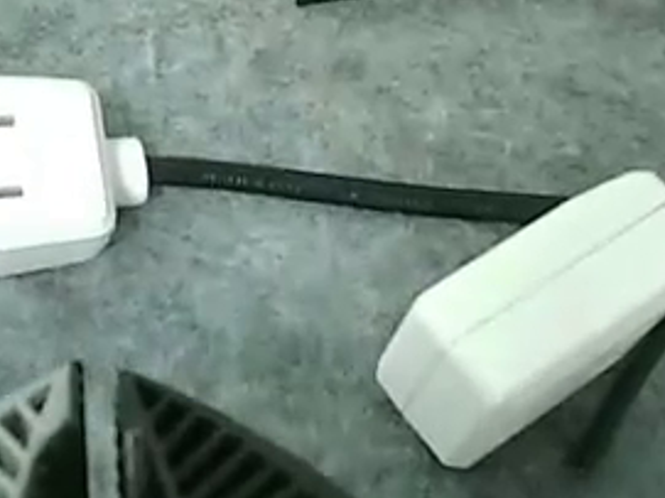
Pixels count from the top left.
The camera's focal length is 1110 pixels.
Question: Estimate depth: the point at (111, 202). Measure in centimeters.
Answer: 17.6cm

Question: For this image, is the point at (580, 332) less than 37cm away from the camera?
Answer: yep

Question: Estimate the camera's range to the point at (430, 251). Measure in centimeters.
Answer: 19.7cm

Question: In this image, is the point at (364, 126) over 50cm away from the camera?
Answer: nope

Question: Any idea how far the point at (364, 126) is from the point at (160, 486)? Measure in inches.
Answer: 4.4in

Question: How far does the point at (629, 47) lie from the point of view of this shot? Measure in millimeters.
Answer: 214mm

